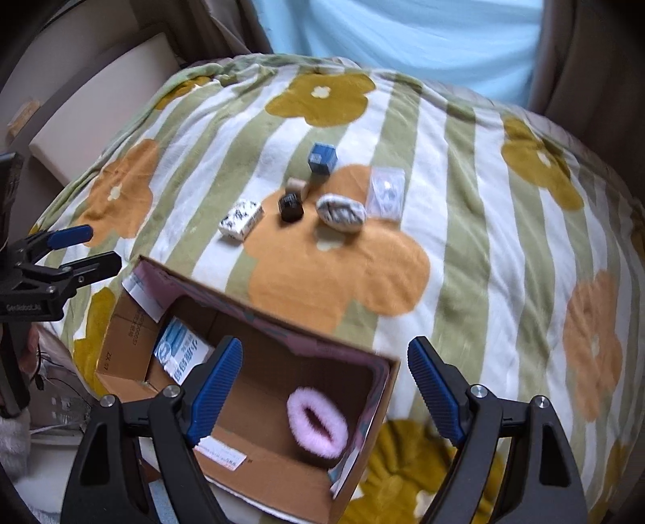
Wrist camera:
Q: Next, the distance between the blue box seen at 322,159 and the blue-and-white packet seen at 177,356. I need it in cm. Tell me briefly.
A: Roughly 35.2 centimeters in a straight line.
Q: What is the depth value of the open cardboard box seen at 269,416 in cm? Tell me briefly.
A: Roughly 25.8 centimeters.
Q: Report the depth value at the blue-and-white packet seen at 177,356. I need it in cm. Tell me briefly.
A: Estimated at 26.1 centimeters.
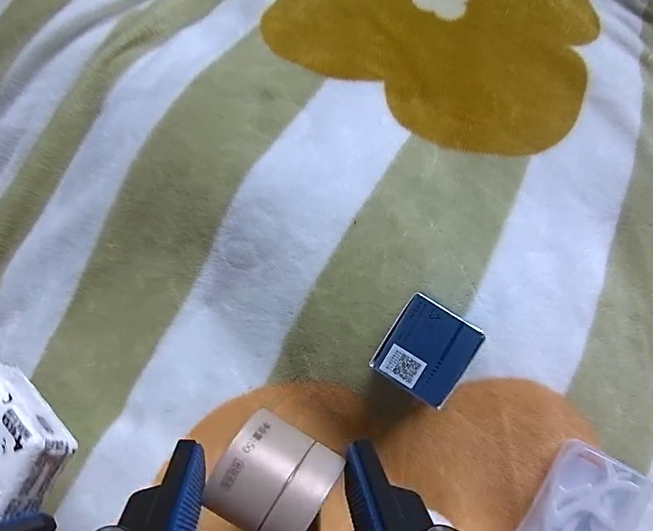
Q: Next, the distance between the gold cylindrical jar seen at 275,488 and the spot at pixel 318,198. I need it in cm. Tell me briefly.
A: Roughly 16.9 centimeters in a straight line.
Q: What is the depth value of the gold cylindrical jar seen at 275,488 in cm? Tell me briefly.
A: Roughly 9.8 centimeters.
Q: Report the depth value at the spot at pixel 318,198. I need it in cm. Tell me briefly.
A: Estimated at 24.0 centimeters.
